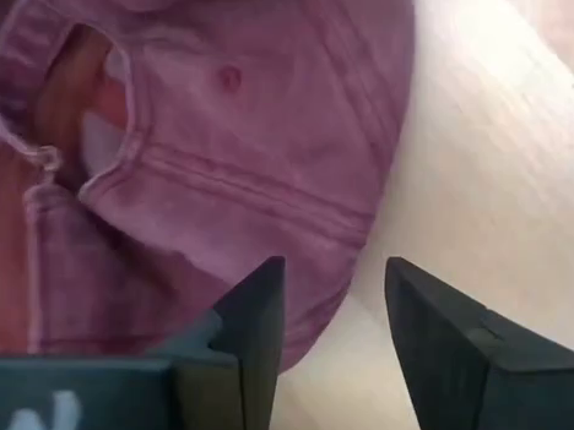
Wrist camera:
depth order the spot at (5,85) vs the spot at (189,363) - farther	The spot at (5,85).
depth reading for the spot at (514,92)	11 cm.
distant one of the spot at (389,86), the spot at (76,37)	The spot at (76,37).
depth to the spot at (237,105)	13 cm.
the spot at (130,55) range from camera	14 cm.
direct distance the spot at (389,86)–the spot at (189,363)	10 cm.
